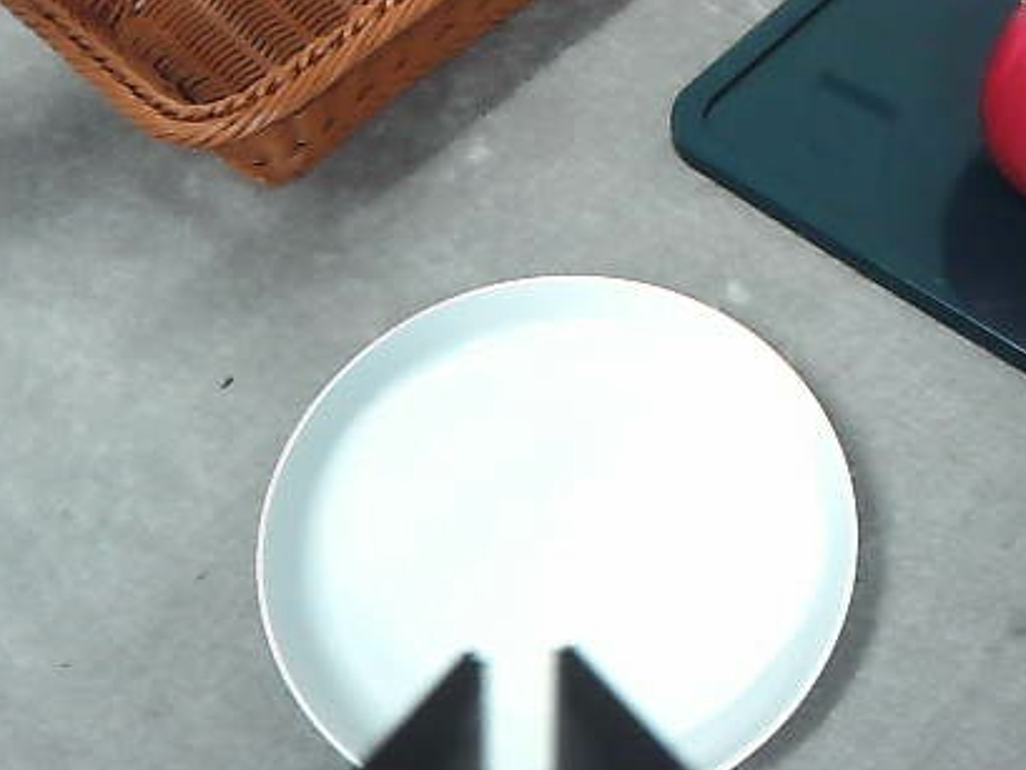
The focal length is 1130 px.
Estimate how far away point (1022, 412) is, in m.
0.366
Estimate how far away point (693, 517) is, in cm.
35.9
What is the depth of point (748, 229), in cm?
41.9
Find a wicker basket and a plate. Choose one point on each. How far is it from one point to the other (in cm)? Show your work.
Wicker basket: at (239, 41), depth ≈ 50.5 cm
Plate: at (558, 462), depth ≈ 37.7 cm
Offset across the image ≈ 22.8 cm
Depth offset = 50.5 − 37.7 = 12.8 cm
Distance = √(offset across the image² + depth offset²) = √(22.8² + 12.8²) = 26.1 cm
